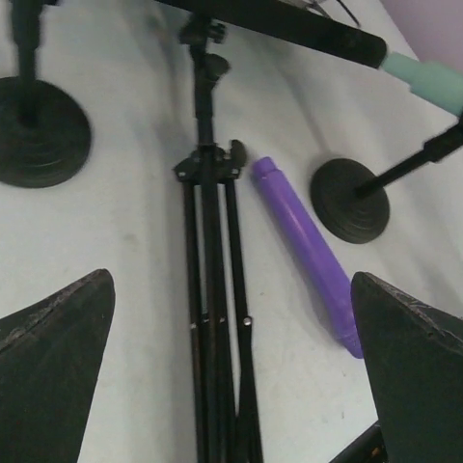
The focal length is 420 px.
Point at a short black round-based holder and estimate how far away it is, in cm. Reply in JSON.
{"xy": [353, 216], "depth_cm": 48.8}
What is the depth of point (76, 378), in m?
0.12
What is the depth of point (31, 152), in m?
0.36
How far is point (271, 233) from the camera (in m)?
0.45
